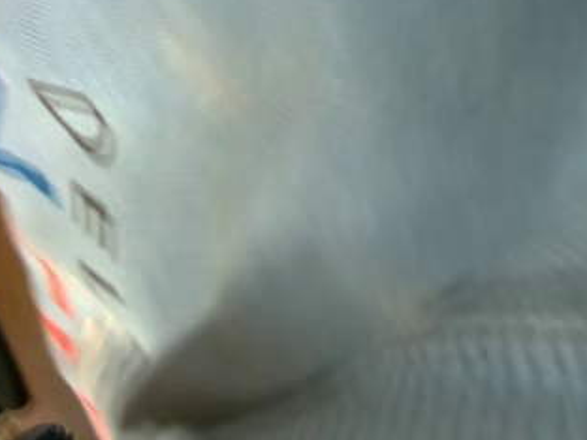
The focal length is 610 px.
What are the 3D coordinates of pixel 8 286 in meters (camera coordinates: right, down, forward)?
(-0.187, 0.044, 0.424)

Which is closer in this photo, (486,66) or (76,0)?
(486,66)

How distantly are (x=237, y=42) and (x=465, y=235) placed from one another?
65 mm

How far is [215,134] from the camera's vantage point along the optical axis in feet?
0.505

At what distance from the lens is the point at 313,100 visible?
12.4 centimetres

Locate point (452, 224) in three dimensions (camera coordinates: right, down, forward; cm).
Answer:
(2.9, 0.1, 10.9)

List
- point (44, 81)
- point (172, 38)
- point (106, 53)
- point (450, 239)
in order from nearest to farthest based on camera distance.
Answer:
point (450, 239) → point (172, 38) → point (106, 53) → point (44, 81)

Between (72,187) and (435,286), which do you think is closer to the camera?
(435,286)

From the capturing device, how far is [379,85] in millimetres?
109

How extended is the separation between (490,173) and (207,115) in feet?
0.258

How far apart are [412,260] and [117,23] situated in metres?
0.104

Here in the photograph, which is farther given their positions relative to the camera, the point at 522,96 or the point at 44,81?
the point at 44,81

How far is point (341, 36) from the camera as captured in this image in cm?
11.1

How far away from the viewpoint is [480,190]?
101 mm

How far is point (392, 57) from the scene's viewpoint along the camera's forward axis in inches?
4.09

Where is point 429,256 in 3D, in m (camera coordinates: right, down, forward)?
(0.026, 0.007, 0.115)

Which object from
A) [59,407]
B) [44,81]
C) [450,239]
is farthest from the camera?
[59,407]

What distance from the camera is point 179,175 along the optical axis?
174mm

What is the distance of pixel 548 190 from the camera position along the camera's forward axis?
9.2 cm

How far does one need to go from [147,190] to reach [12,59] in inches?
3.32

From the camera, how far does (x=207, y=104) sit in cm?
15.2
